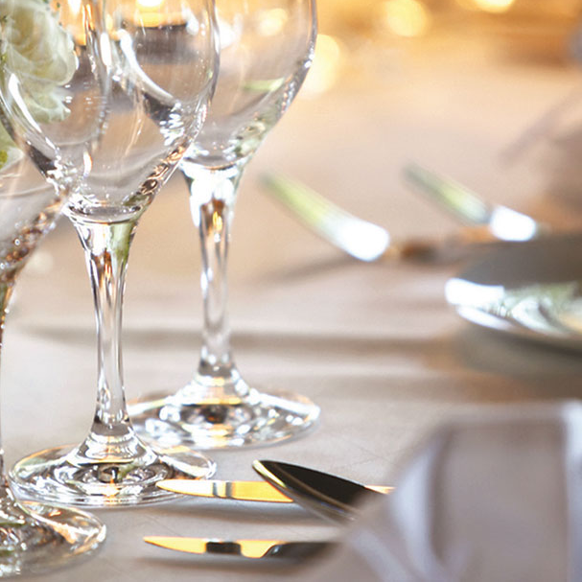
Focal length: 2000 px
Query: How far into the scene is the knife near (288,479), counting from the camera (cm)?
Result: The depth is 64.9 centimeters.
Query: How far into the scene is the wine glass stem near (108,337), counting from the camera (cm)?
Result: The depth is 69.6 centimeters.
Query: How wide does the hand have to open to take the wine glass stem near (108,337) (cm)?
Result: I'd say 0.8 centimeters.
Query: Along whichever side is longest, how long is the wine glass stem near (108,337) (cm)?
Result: About 8.1 centimeters.
